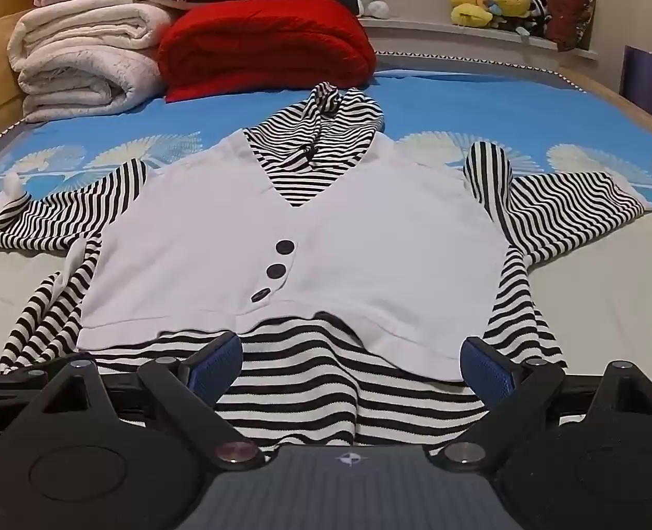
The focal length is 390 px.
depth separation pixel column 212, row 288 to pixel column 633, row 187	151 mm
camera range to pixel column 341, row 313	339 mm
depth to pixel column 204, row 241	450 mm
Distance (pixel column 341, row 313, pixel column 204, row 241)	206 mm
depth to pixel column 195, row 118	818 mm
